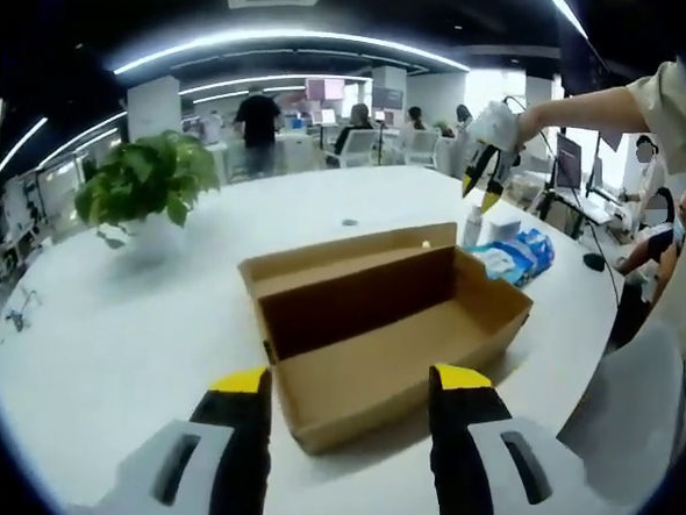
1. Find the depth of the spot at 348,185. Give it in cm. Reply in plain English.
89.6 cm from the camera.
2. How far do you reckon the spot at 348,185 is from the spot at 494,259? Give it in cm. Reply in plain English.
The distance is about 62.6 cm.
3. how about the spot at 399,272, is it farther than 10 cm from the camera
yes
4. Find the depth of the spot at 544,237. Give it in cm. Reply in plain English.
Close to 44.3 cm.
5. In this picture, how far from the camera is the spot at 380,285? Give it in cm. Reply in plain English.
Its depth is about 31.3 cm.
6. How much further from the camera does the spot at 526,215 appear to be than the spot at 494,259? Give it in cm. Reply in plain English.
The spot at 526,215 is 31.6 cm farther back.
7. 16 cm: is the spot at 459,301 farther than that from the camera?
yes
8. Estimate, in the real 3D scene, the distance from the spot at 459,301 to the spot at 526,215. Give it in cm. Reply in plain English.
My estimate is 65.4 cm.
